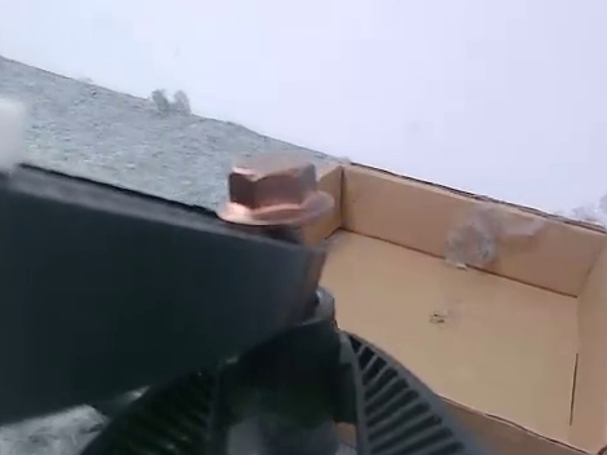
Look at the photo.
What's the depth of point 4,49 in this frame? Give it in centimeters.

Approximately 65.2 centimeters.

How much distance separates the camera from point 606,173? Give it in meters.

Depth: 0.418 meters.

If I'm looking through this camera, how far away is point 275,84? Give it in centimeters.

Approximately 51.6 centimeters.

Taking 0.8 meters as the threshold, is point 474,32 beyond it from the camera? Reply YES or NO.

NO.

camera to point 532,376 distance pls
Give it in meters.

It's 0.280 meters away.

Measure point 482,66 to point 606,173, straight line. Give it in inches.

Approximately 4.7 inches.

